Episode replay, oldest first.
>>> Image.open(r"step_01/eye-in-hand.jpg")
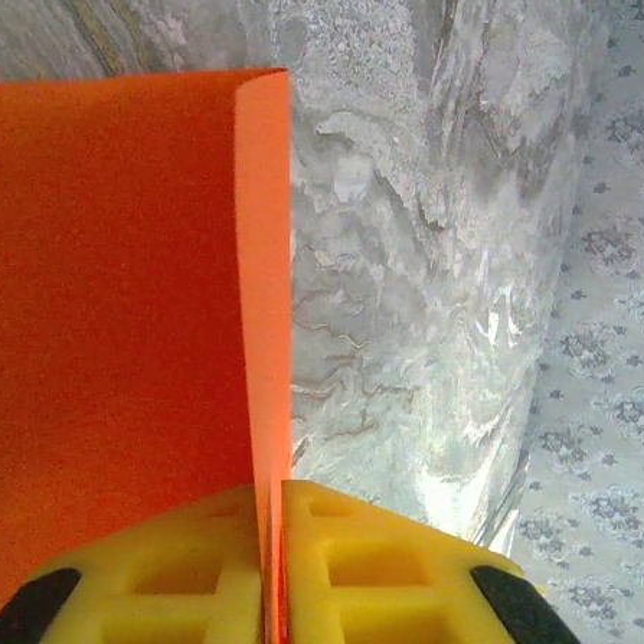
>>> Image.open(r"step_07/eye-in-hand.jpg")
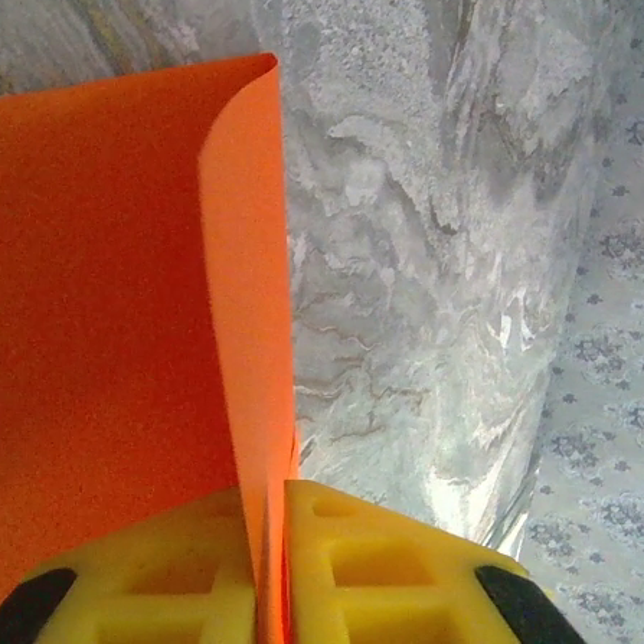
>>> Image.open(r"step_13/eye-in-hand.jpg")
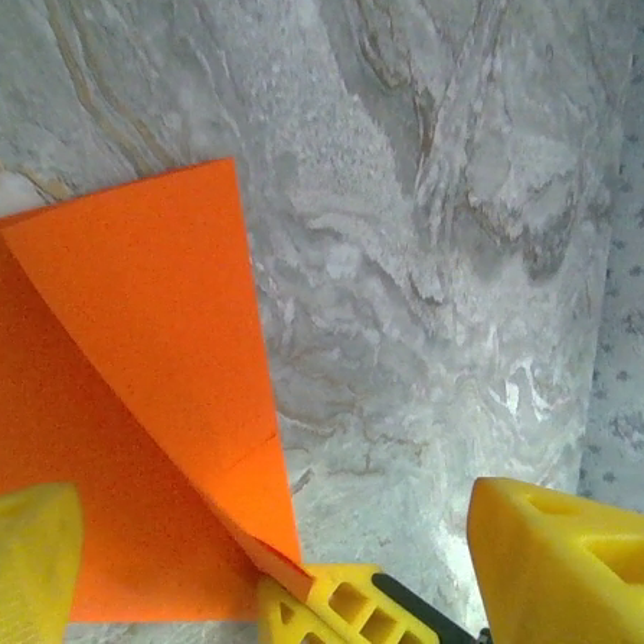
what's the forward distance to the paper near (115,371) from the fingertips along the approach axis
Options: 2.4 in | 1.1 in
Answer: 2.4 in
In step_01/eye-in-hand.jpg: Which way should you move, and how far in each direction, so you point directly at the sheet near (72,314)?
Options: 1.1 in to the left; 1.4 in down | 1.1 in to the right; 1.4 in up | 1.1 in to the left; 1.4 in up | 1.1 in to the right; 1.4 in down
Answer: 1.1 in to the left; 1.4 in up
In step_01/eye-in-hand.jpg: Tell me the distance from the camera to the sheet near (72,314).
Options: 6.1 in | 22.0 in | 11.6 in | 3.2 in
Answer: 3.2 in
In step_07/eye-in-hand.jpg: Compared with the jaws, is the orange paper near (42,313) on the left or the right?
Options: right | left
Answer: left
